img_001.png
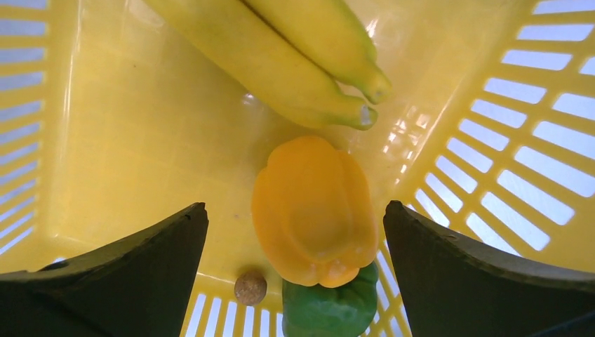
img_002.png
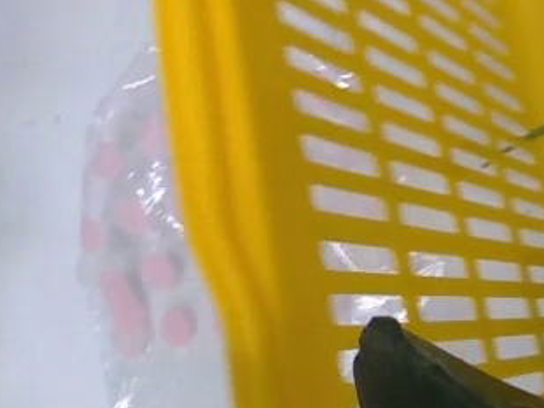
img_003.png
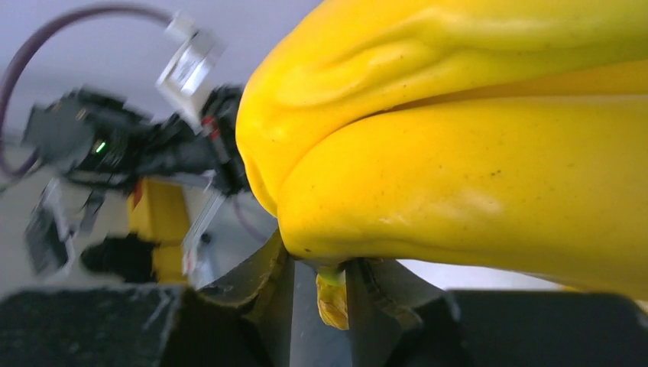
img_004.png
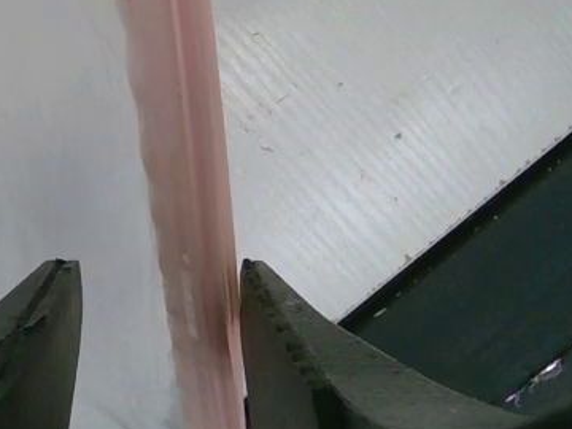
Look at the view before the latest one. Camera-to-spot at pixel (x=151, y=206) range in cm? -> The estimated depth of the spot at pixel (x=151, y=206) from the camera is 276.1 centimeters.
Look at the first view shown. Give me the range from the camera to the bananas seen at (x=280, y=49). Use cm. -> Seen from the camera, the bananas seen at (x=280, y=49) lies at a depth of 15.9 centimeters.
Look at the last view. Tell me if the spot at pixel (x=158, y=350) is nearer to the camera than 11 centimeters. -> No.
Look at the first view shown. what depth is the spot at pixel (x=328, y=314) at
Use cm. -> The distance from the camera to the spot at pixel (x=328, y=314) is 19.9 centimeters.
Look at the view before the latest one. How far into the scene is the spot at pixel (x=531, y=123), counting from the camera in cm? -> In camera coordinates, the spot at pixel (x=531, y=123) has a depth of 7.2 centimeters.
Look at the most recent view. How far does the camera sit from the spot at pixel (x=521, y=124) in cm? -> The photo places the spot at pixel (x=521, y=124) at a depth of 26.8 centimeters.
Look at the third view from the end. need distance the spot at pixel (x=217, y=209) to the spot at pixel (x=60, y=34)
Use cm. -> The actual distance between the spot at pixel (x=217, y=209) and the spot at pixel (x=60, y=34) is close to 48.4 centimeters.
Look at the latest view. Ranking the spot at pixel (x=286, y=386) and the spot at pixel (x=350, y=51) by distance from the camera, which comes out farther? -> Of the spot at pixel (x=286, y=386) and the spot at pixel (x=350, y=51), the one farther from the camera is the spot at pixel (x=350, y=51).
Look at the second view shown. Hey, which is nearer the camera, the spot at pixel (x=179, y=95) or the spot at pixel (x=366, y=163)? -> Measured from the camera, the closer of the spot at pixel (x=179, y=95) and the spot at pixel (x=366, y=163) is the spot at pixel (x=179, y=95).
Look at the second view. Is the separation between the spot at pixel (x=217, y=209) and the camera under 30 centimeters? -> Yes.
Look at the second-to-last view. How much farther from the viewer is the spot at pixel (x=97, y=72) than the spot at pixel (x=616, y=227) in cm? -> The range offset of the spot at pixel (x=97, y=72) beyond the spot at pixel (x=616, y=227) is 63.3 centimeters.
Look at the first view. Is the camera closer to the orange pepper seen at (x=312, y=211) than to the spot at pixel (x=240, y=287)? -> Yes.
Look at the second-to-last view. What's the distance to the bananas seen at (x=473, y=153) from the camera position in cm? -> Looking through the camera, the bananas seen at (x=473, y=153) is about 7.5 centimeters away.
